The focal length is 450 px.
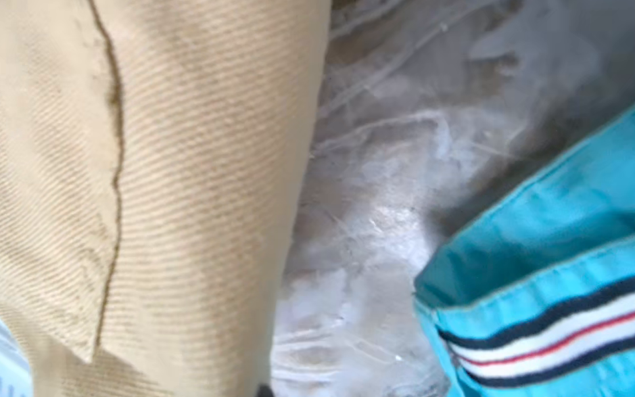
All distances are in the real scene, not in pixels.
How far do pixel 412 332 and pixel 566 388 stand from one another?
2.45 inches

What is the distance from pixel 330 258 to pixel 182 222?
13.8 centimetres

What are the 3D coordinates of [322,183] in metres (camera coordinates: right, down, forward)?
(0.001, -0.007, 0.198)

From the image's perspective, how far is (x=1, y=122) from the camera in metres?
0.103

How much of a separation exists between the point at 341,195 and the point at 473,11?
0.080m

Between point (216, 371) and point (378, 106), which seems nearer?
point (216, 371)

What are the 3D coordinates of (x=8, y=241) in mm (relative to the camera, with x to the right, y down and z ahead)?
(-85, 11, 114)

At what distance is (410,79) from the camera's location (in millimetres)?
175

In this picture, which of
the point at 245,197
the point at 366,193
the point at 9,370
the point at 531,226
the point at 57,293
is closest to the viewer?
the point at 245,197

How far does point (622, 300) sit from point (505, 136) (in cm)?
5.7

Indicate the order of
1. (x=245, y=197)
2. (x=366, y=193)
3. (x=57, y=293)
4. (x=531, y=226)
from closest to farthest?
(x=245, y=197) → (x=57, y=293) → (x=531, y=226) → (x=366, y=193)

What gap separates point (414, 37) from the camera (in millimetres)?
169

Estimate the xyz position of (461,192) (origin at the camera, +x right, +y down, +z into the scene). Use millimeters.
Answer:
(52, -3, 185)

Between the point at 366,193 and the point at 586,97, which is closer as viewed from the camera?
the point at 586,97

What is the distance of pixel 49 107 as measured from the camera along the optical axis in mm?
91

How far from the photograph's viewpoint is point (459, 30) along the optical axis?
165mm

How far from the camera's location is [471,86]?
17.1cm

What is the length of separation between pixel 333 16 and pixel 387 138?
0.159 feet

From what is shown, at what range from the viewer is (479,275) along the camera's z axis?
0.170 m

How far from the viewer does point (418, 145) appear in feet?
0.600

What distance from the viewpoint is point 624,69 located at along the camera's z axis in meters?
0.160

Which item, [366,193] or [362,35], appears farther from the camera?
[366,193]
